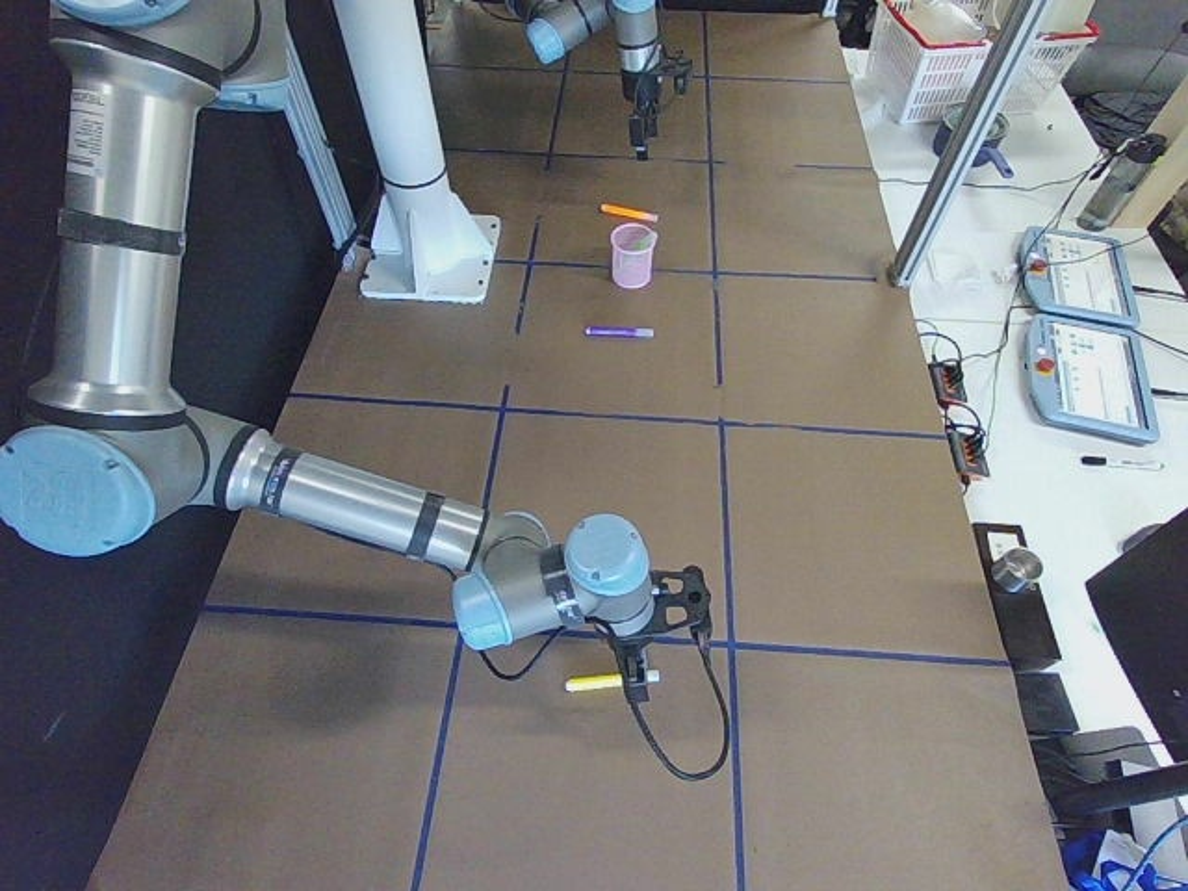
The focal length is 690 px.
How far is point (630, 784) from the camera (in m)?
0.900
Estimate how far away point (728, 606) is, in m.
1.041
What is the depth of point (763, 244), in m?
1.515
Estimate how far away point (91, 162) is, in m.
0.534
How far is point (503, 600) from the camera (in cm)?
64.9
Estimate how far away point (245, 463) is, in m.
0.721
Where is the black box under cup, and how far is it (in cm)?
(1023, 619), 106.7 cm
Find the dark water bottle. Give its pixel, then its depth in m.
(1127, 164), 1.632 m
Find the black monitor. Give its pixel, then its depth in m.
(1140, 598), 0.910 m
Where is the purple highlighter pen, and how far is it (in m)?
(593, 329), 1.365 m
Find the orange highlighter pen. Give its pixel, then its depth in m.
(645, 216), 1.571 m
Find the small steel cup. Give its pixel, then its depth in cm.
(1016, 568), 108.0 cm
